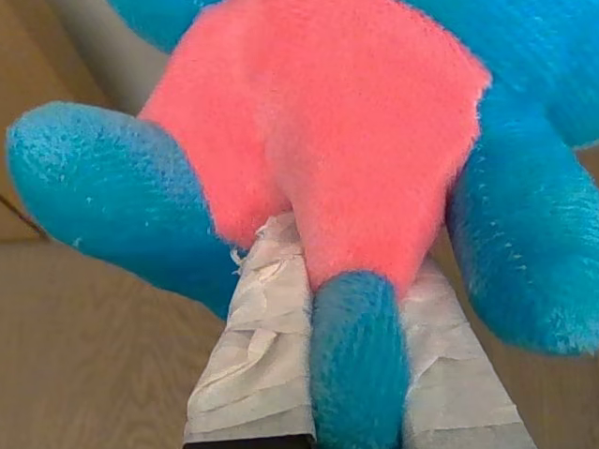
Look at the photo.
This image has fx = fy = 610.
Prompt: which is deeper point [48, 85] or point [31, 372]
Response: point [31, 372]

Prompt: Depth of point [9, 423] from the viewer in mm?
Response: 676

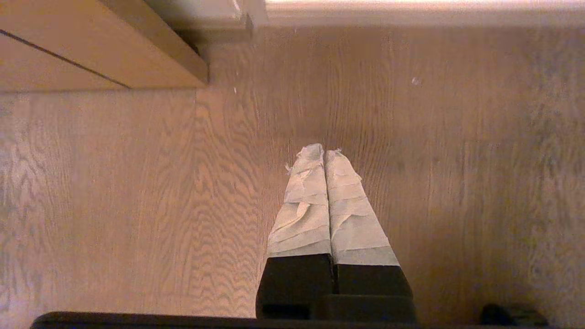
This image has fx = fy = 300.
Prompt: Depth of point [240, 78] from the viewer in mm?
Response: 579

